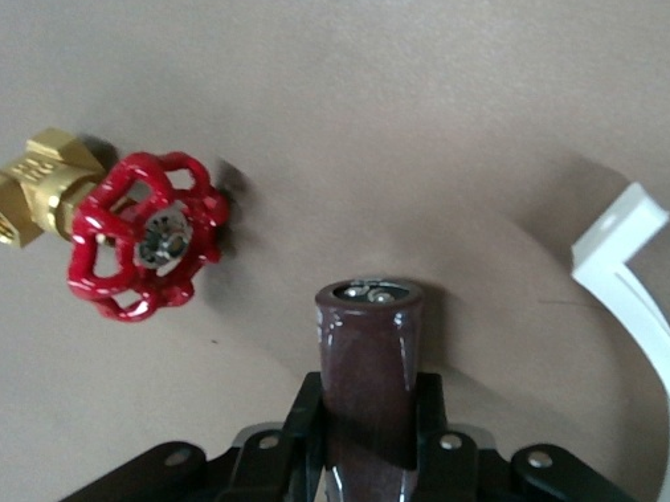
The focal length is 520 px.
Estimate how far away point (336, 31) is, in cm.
14.9
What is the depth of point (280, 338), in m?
0.175
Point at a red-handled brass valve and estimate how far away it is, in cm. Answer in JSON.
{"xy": [142, 233], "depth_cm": 13.3}
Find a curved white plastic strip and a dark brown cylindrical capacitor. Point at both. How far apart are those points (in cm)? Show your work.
Curved white plastic strip: at (666, 367), depth ≈ 12.4 cm
Dark brown cylindrical capacitor: at (370, 400), depth ≈ 13.3 cm
Difference in the image plane ≈ 7.3 cm
Depth difference = 13.3 − 12.4 = 0.9 cm
Straight-line distance = √(difference in the image plane² + depth difference²) = √(7.3² + 0.9²) = 7.4 cm
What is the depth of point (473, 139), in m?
0.146
